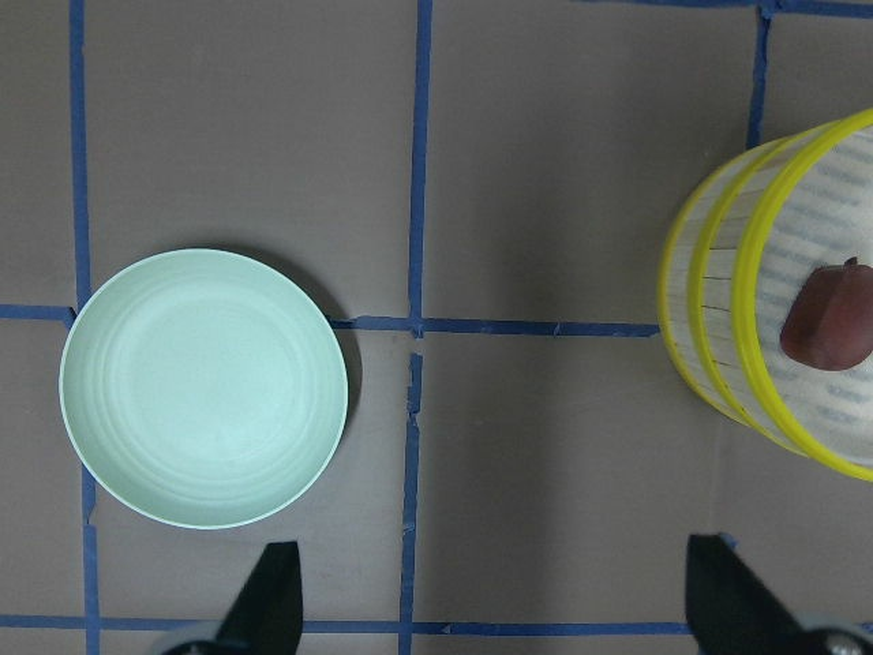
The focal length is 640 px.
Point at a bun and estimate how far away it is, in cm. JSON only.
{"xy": [830, 314], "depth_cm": 36.3}
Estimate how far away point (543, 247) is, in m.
0.48
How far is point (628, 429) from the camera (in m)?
0.50
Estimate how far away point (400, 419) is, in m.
0.49
